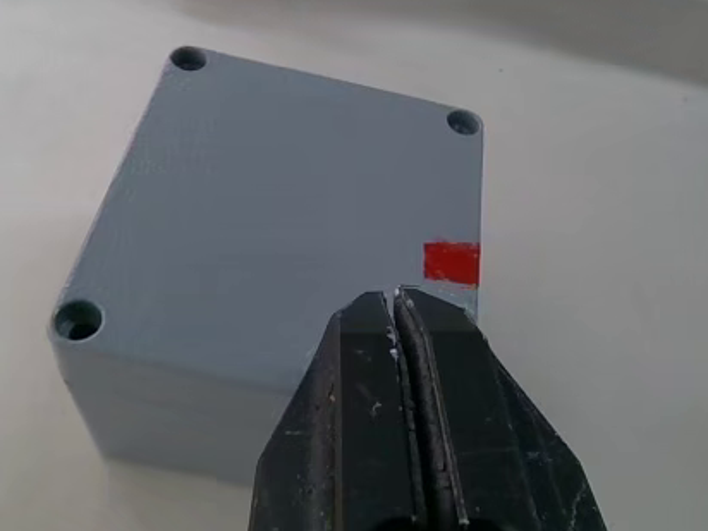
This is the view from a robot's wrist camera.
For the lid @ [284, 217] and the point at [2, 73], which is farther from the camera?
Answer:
point at [2, 73]
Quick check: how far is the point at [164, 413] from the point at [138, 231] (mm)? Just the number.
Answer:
33
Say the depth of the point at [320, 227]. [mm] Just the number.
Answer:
127
